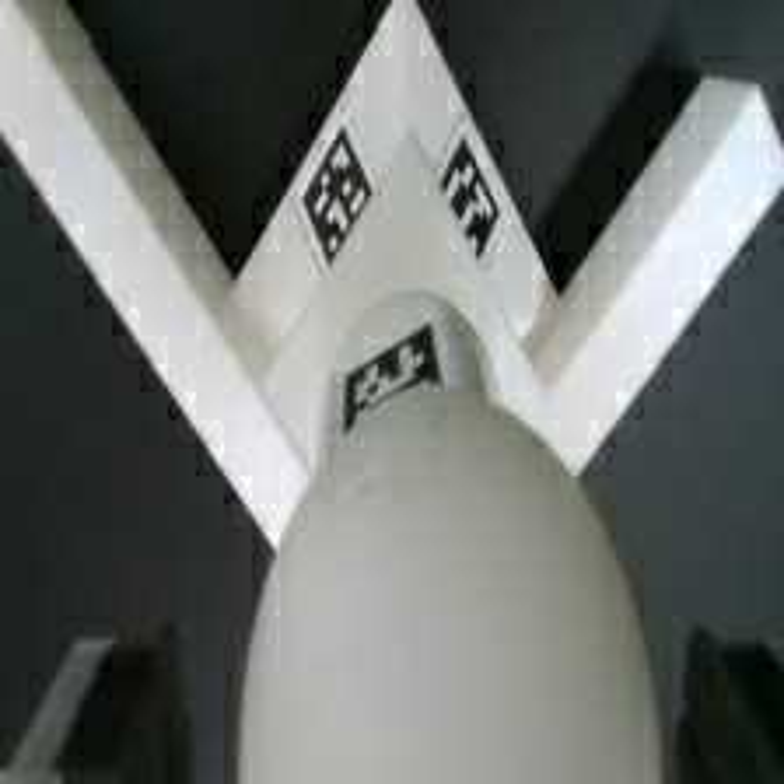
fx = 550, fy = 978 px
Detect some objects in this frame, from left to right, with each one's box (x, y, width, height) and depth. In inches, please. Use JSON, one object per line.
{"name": "white angular frame", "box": [0, 0, 784, 546], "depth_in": 7.0}
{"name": "white rounded plastic object", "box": [242, 392, 420, 392], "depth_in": 2.5}

